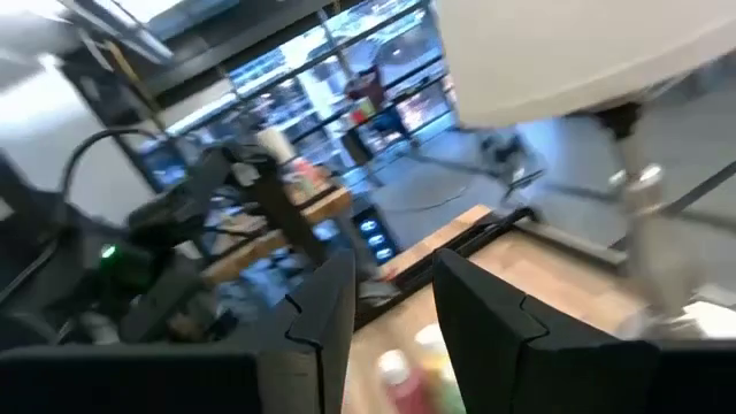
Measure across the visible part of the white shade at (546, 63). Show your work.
Physical size ≈ 16.0 cm
Opposite edges: (449, 63), (704, 63)
Size in the image = 704 − 449 = 255 px
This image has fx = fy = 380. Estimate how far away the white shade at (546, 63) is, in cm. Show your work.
Distance = focal length × physical size ÷ size in the image = 380 × 16.0 ÷ 255 = 23.8 cm
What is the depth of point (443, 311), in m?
0.095
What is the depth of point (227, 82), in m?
4.527
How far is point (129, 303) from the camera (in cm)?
31.3
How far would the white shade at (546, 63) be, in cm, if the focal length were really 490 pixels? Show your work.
Distance = focal length × physical size ÷ size in the image = 490 × 16.0 ÷ 255 = 30.7 cm
